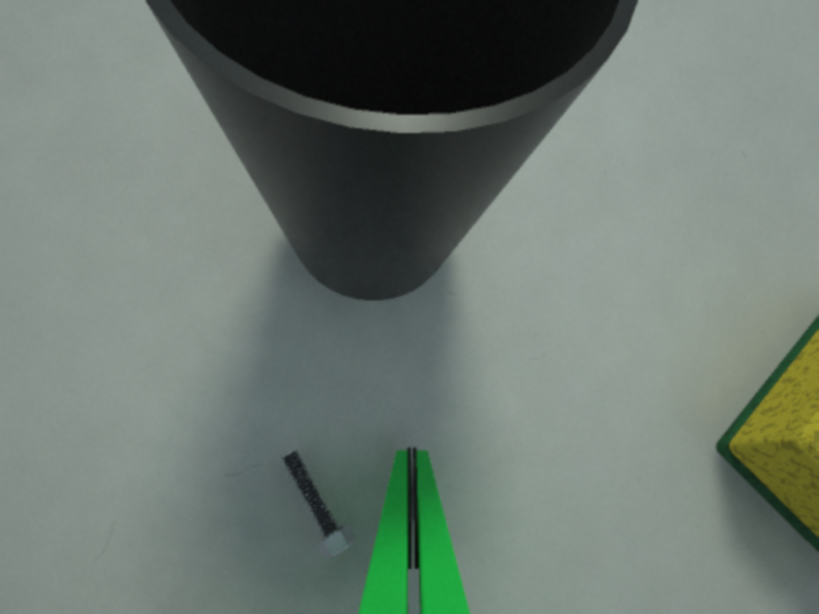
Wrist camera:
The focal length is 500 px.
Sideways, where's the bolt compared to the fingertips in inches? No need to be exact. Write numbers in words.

one inch left

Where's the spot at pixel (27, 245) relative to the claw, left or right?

left

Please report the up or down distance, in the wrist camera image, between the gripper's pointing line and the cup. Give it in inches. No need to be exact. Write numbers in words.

four inches up

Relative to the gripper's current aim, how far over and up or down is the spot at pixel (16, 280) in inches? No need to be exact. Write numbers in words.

five inches left, two inches up

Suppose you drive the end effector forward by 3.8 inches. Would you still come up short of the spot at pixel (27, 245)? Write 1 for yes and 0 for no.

0

